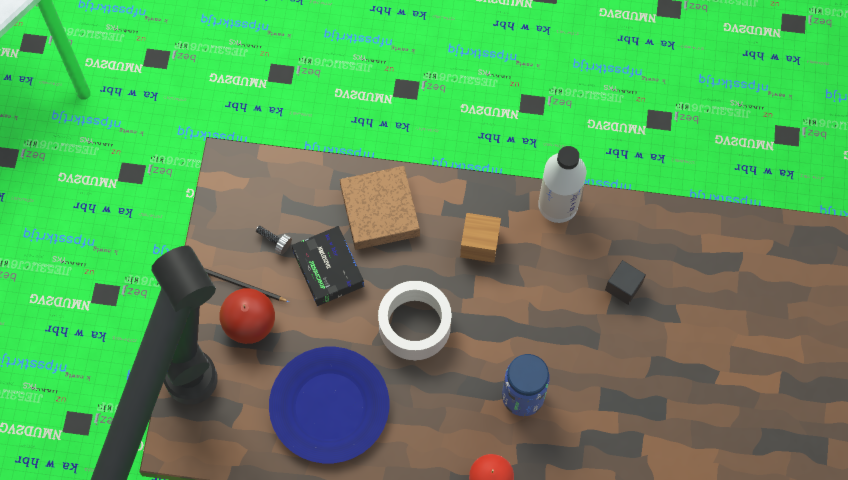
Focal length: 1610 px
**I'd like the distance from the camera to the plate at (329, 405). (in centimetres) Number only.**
225

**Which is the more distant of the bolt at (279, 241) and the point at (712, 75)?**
point at (712, 75)

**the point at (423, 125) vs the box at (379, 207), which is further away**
point at (423, 125)

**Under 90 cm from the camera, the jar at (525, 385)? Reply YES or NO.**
NO

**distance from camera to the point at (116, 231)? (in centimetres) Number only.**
328

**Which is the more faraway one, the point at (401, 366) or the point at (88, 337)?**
point at (88, 337)

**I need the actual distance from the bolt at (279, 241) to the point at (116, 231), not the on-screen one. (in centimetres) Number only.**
106

